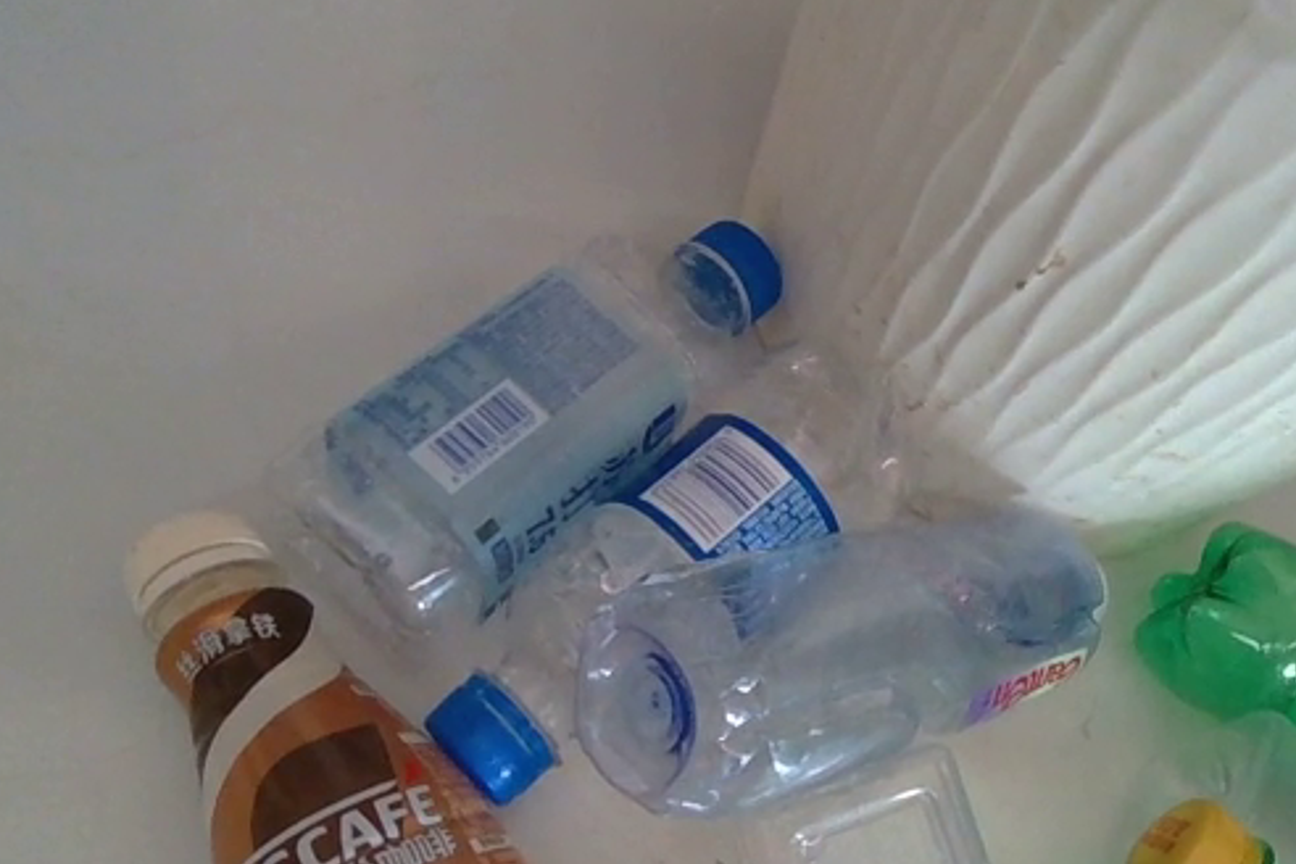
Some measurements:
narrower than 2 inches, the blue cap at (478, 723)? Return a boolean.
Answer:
true
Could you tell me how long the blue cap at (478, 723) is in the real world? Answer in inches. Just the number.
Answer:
1.2
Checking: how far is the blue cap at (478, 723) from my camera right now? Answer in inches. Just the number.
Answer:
9.8
